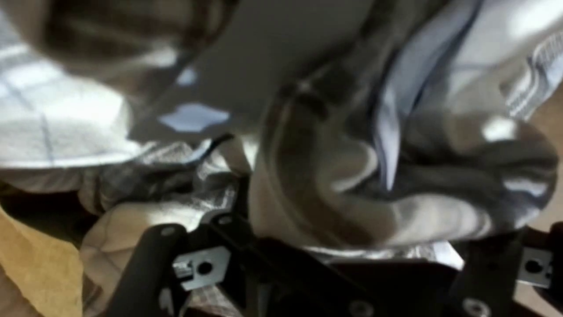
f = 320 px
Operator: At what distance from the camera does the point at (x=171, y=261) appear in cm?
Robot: Around 9.6 cm.
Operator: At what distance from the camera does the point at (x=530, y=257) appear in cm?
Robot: Around 11.1 cm.
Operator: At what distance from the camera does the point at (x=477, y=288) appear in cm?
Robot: Around 7.6 cm.
